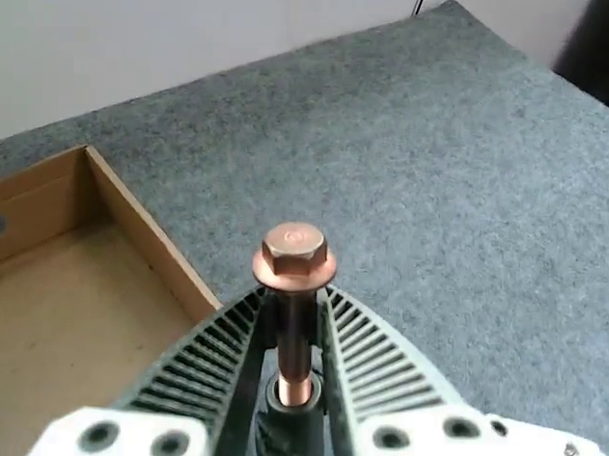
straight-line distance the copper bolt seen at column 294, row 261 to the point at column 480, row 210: 0.301 m
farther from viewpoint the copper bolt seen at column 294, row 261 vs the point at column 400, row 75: the point at column 400, row 75
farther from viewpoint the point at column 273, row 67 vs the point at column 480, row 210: the point at column 273, row 67
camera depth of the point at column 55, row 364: 0.251 m
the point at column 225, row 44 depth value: 0.418 m
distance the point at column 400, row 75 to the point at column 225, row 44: 0.181 m
